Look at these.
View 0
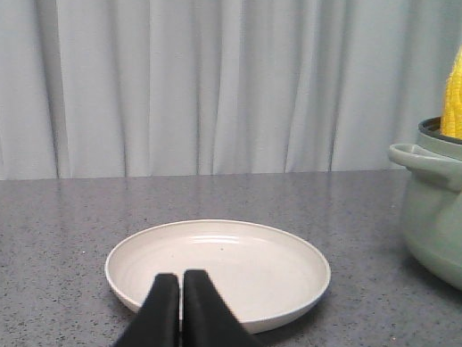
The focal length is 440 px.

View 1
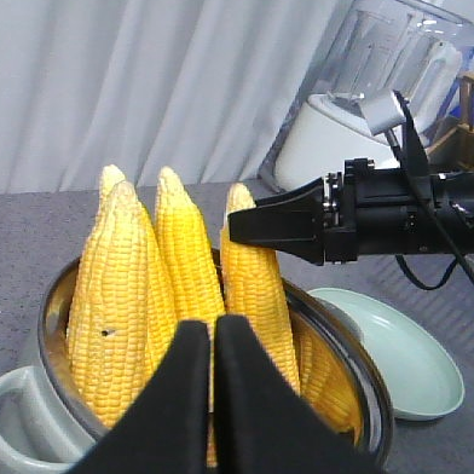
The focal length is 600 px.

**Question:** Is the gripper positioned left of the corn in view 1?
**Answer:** no

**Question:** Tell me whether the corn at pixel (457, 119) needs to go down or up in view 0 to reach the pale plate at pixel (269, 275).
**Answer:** down

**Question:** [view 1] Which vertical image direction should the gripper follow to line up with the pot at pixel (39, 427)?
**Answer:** down

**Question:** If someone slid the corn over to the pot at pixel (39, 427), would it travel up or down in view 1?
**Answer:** down

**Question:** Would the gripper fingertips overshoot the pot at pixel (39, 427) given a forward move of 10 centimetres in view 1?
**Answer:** no

